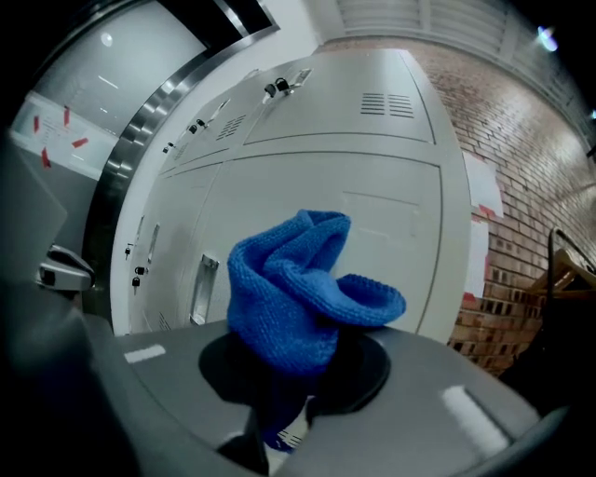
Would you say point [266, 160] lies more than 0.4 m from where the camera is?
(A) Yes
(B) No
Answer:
(B)
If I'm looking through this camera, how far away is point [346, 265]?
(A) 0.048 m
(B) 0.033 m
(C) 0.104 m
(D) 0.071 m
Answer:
(C)
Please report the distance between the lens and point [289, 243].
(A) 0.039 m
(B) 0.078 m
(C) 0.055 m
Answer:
(B)
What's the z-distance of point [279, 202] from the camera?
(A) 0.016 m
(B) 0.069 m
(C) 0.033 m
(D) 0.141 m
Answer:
(D)
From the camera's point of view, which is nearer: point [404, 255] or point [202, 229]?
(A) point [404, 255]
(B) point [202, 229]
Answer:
(A)
